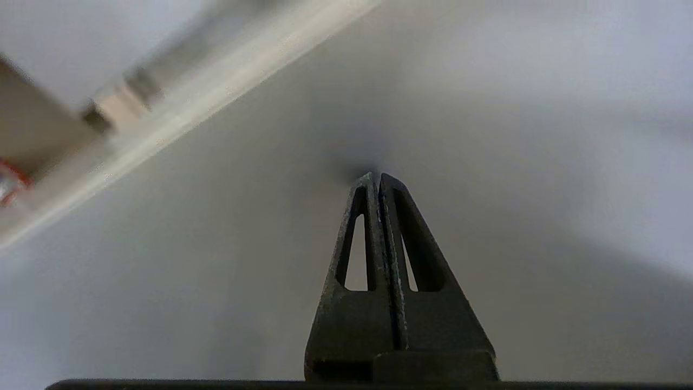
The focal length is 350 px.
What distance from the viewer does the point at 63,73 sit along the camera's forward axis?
0.278 meters

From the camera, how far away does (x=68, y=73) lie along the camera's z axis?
27.7cm

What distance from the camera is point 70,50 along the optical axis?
261mm

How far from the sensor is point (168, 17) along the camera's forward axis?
232mm

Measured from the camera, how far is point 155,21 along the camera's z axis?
23.5 cm

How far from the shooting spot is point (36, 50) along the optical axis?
0.266 m

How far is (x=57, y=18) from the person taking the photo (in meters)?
0.243
